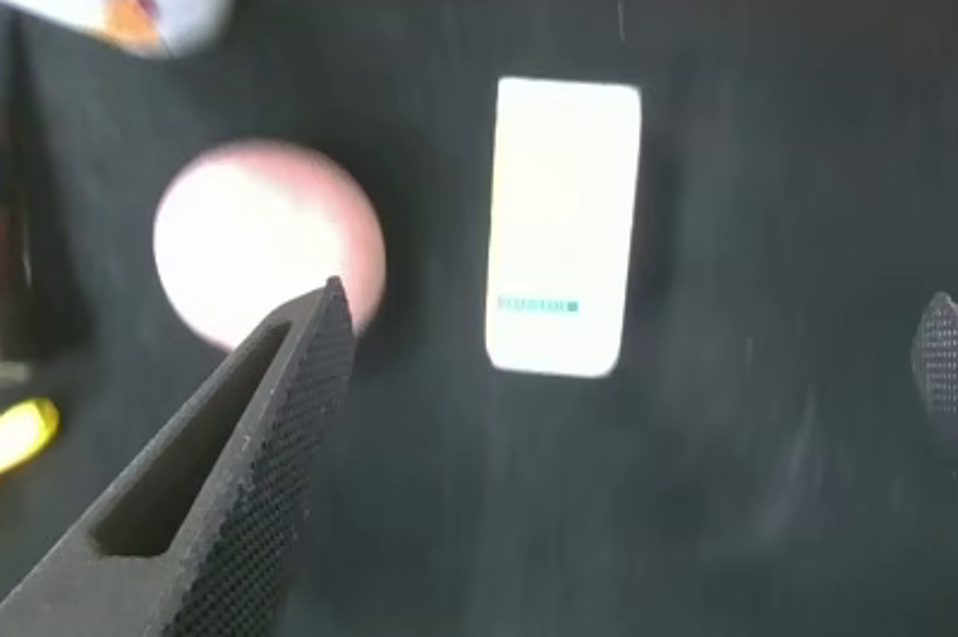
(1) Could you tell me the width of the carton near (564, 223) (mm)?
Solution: About 40 mm.
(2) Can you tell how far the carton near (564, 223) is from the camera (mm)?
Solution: About 225 mm.
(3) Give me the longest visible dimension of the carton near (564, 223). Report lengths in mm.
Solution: About 85 mm.
